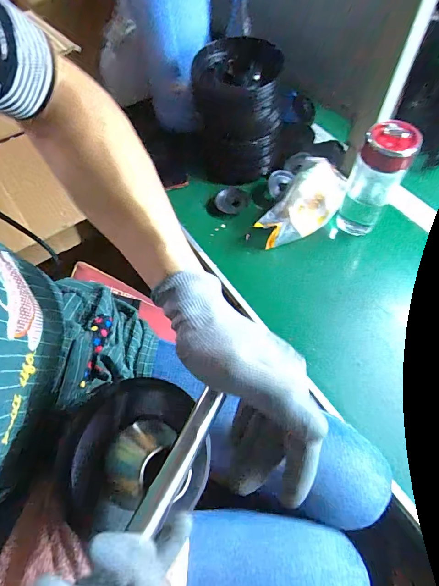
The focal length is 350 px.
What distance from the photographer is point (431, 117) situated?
2.385 ft

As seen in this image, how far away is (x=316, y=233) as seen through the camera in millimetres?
582

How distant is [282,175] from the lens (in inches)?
24.99

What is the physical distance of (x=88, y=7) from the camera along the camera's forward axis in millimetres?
611

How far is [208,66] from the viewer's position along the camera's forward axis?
22.92 inches

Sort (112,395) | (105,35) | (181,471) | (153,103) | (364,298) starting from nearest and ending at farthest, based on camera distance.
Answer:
(181,471)
(112,395)
(364,298)
(105,35)
(153,103)

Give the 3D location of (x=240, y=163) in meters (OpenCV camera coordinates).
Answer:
(0.039, -0.240, 0.643)

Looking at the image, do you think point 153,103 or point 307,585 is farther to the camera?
point 153,103

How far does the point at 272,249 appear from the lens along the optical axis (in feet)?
1.920

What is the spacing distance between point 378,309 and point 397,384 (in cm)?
11.6

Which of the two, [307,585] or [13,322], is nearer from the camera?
[13,322]

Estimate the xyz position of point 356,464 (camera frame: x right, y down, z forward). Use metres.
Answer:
(0.129, 0.161, 0.326)

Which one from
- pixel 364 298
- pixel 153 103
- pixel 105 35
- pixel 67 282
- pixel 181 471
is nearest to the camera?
pixel 181 471

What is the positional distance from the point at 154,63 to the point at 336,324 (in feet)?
1.863

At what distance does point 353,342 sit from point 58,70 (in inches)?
18.14

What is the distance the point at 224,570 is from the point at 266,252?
42.8 centimetres

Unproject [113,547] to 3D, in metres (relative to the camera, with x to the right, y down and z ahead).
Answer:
(-0.060, 0.143, 0.196)

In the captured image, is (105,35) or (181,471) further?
(105,35)

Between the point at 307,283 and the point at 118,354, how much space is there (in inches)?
12.32

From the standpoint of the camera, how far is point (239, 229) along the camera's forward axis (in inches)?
23.77

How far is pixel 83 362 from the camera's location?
384 mm

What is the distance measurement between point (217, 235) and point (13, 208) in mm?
356

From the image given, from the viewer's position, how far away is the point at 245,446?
277mm
